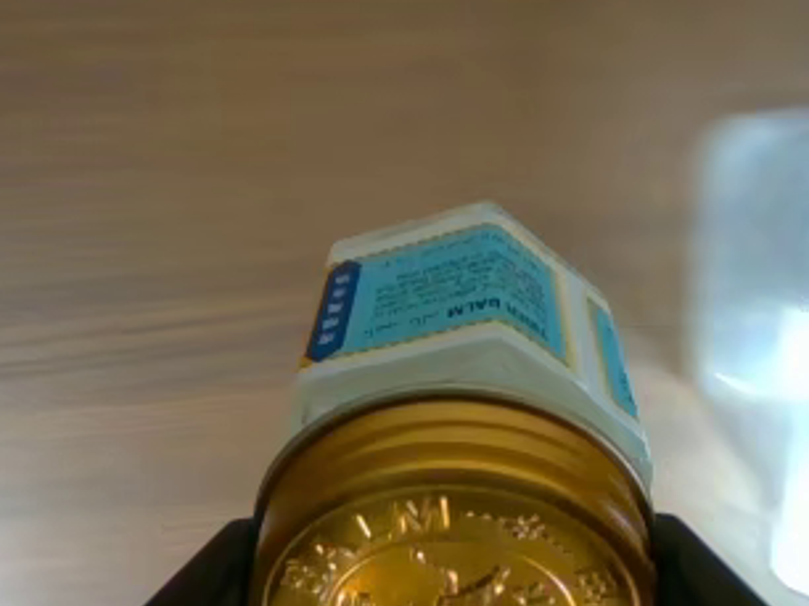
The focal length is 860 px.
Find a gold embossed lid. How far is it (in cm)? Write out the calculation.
Location: (450, 599)
Edge pixels: (257, 564), (649, 564)
Span in pixels = 649 - 257 = 392 px
Real span ≈ 3.6 cm
Depth = focal length × real span / span in pixels = 860 × 3.6 / 392 = 7.9 cm
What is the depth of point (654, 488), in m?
0.344
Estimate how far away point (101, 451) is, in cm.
30.9
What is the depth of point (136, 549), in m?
0.324
